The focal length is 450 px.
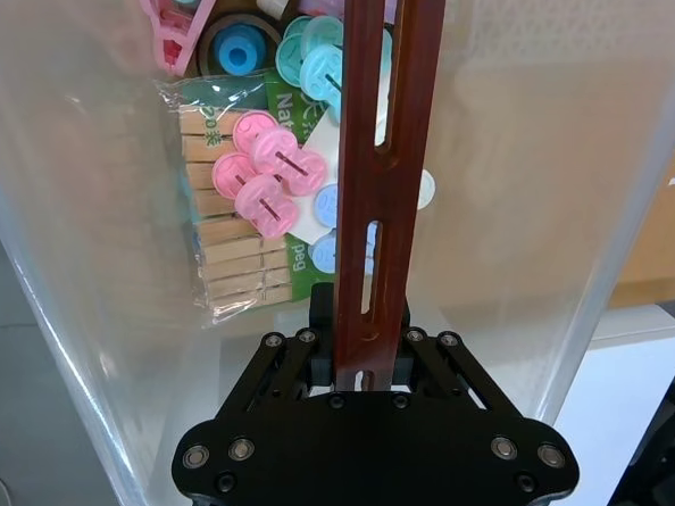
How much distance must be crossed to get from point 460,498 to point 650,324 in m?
0.397

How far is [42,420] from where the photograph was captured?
102.5 cm

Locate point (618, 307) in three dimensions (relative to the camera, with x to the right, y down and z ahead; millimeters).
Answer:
(259, 50, 414)

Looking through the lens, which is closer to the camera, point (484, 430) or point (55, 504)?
point (484, 430)

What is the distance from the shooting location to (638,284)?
0.401 meters

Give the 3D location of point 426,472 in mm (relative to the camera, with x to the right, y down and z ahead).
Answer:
(21, 51, 104)

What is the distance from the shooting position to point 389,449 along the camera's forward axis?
0.109 m

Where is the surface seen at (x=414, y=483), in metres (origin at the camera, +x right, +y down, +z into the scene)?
(0.017, 0.052, 0.101)

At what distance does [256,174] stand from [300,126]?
34 mm

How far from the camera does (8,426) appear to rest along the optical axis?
102.9 centimetres

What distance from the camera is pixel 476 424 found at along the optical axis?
11.6cm

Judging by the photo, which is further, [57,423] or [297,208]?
[57,423]

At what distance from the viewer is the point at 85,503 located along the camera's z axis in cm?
120.2

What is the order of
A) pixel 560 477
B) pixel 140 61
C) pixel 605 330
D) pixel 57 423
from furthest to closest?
pixel 57 423
pixel 605 330
pixel 140 61
pixel 560 477

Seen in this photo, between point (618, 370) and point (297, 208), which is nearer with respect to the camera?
point (297, 208)

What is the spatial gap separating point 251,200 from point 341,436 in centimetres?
14.5

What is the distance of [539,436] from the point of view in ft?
0.370

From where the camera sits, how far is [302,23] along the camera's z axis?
0.677ft

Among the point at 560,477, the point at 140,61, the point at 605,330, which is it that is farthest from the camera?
the point at 605,330

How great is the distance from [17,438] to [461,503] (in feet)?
4.278

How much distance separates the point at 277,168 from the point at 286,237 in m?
0.046

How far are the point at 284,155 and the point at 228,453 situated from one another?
14.9 centimetres

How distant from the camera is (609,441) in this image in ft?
1.520
